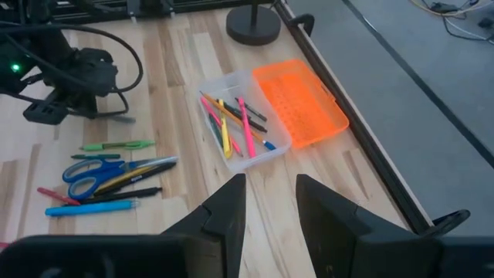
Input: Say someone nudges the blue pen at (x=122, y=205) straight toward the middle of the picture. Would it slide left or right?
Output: right
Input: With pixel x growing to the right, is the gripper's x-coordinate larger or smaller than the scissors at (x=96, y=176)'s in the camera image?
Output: larger
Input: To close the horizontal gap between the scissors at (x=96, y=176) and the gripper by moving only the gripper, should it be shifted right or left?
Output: left
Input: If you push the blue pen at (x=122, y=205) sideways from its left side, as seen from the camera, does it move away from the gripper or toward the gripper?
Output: toward the gripper
